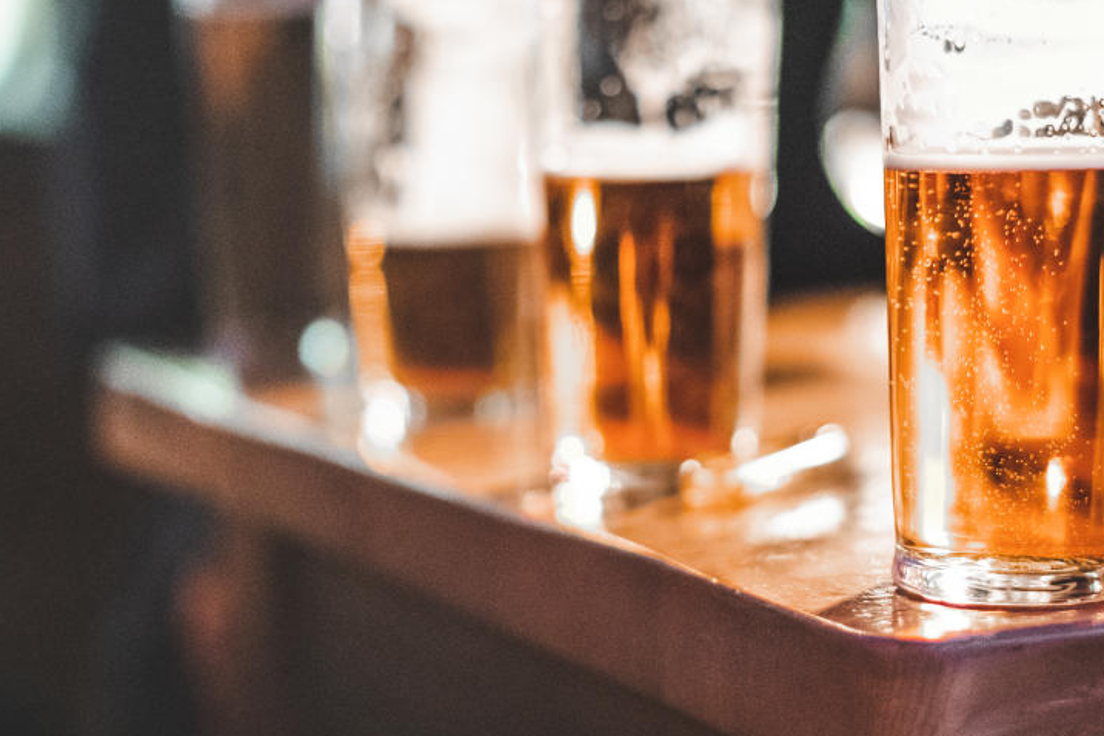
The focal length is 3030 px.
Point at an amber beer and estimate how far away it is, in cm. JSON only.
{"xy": [1023, 357], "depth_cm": 67.8}
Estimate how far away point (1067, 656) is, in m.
0.644
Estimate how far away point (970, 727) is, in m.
0.637
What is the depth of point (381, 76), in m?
0.960
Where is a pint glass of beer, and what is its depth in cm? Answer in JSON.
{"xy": [1024, 214], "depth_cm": 67.4}
